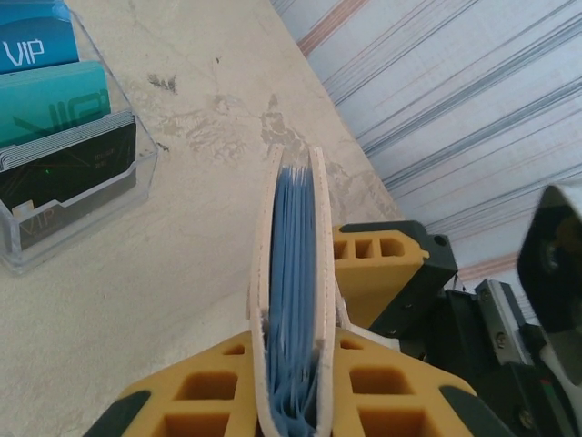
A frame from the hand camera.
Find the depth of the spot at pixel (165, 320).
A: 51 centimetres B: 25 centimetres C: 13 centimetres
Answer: B
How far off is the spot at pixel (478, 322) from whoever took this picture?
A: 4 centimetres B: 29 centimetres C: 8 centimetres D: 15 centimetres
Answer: D
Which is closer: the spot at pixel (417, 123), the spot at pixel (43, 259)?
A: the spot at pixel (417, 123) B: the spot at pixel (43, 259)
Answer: B
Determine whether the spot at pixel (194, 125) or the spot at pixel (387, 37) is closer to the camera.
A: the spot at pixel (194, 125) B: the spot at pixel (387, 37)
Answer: A
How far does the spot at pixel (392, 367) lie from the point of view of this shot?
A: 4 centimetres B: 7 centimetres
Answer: B
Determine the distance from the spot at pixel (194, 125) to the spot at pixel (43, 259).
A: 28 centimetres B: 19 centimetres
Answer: B
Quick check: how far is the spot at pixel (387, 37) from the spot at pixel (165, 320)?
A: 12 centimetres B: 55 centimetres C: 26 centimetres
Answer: B
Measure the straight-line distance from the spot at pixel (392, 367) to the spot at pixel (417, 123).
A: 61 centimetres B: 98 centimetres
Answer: A
